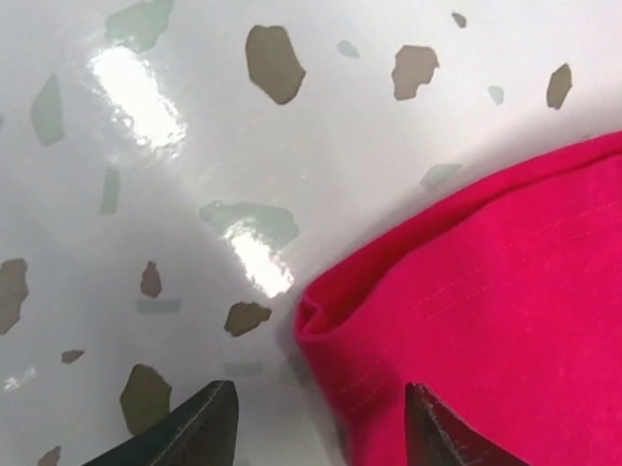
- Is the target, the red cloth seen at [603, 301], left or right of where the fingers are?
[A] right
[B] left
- A
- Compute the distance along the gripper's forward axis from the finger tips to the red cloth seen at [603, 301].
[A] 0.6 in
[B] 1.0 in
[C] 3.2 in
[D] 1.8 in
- D
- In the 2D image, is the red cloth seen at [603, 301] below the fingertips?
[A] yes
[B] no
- B
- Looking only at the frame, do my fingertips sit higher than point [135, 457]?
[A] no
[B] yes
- B
